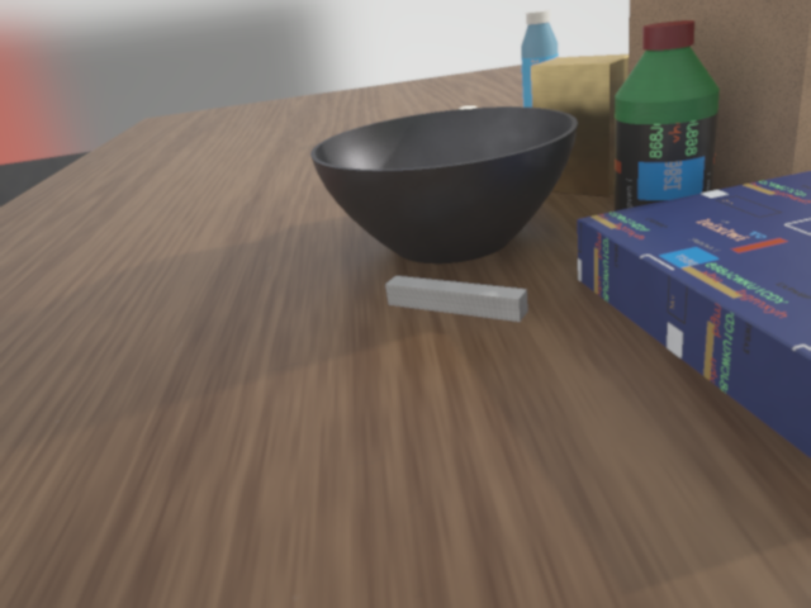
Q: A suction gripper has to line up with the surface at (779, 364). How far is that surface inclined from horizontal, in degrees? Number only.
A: 90
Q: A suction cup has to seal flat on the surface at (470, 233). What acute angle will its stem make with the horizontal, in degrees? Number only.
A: 37
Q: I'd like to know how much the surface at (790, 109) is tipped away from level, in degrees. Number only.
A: 90
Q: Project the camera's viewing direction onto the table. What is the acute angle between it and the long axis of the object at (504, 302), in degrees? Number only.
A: 57
